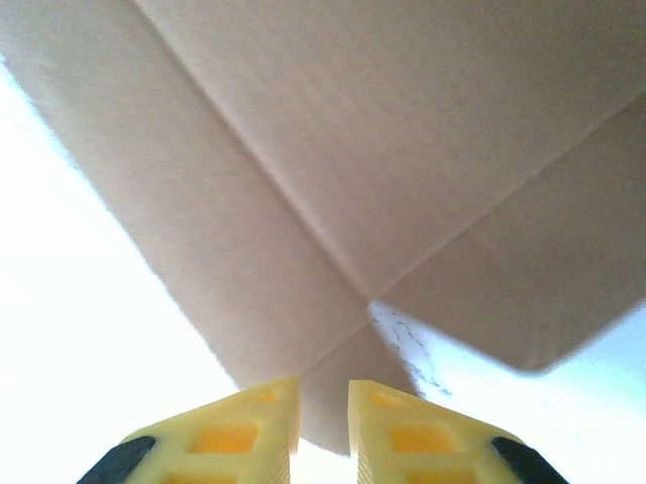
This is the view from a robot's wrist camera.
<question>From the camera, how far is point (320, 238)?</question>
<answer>approximately 14.5 cm</answer>
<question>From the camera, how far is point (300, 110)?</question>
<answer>approximately 14.6 cm</answer>
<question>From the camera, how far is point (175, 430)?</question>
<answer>approximately 6.6 cm</answer>
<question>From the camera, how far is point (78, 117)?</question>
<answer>approximately 14.6 cm</answer>
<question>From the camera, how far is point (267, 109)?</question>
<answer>approximately 14.6 cm</answer>
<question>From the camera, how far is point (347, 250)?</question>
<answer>approximately 14.5 cm</answer>
